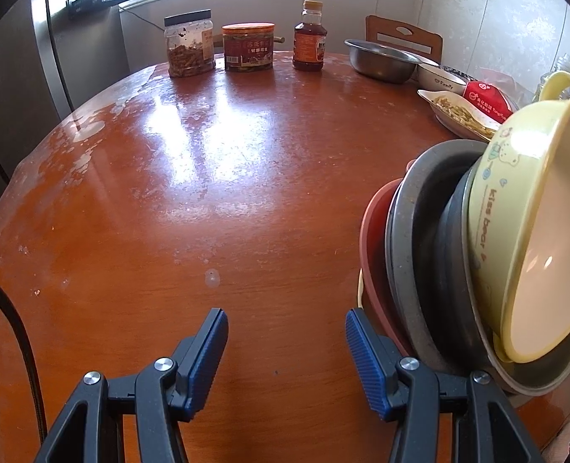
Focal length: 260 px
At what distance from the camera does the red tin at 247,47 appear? 38.1 cm
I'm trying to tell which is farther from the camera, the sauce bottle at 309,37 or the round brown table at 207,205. the sauce bottle
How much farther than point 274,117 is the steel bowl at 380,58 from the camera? 10.0 cm
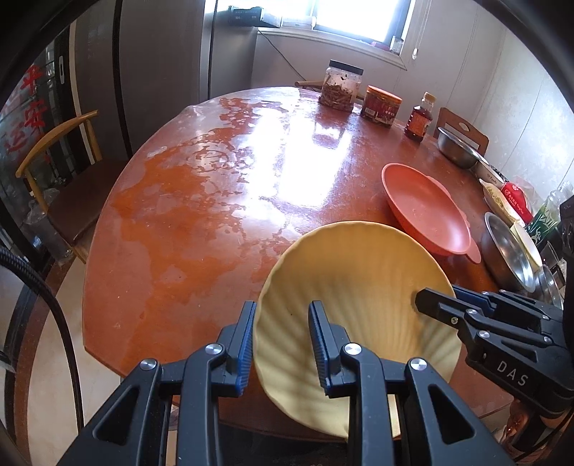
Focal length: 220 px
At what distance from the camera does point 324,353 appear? 7.9 cm
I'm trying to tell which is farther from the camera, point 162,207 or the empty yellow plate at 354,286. point 162,207
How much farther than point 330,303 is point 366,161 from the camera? 16.7 cm
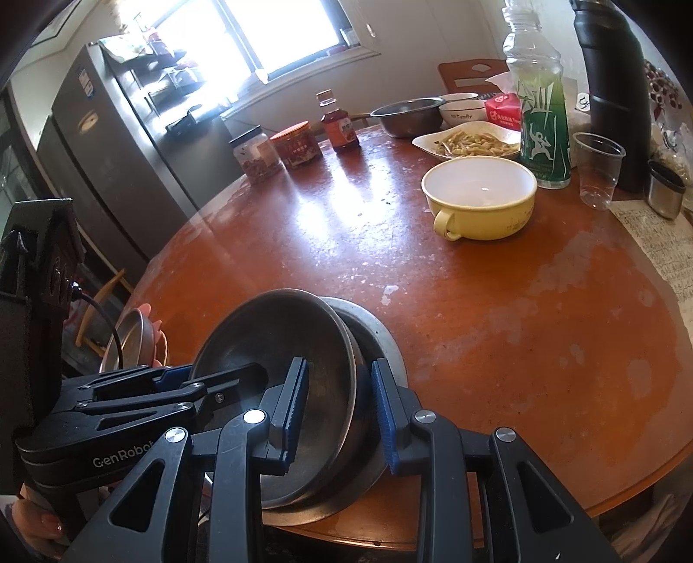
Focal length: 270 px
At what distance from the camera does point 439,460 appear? 5.8 cm
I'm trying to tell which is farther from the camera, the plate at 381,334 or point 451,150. point 451,150
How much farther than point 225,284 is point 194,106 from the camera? 48.4 cm
